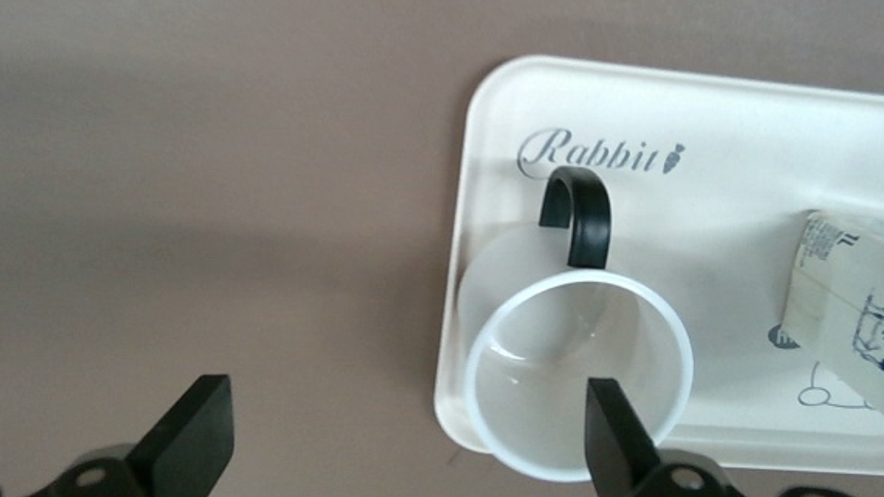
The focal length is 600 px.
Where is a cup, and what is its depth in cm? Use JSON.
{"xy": [550, 322], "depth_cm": 33.0}
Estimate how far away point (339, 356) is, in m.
0.333
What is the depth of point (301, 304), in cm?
32.4
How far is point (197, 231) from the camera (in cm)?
31.2
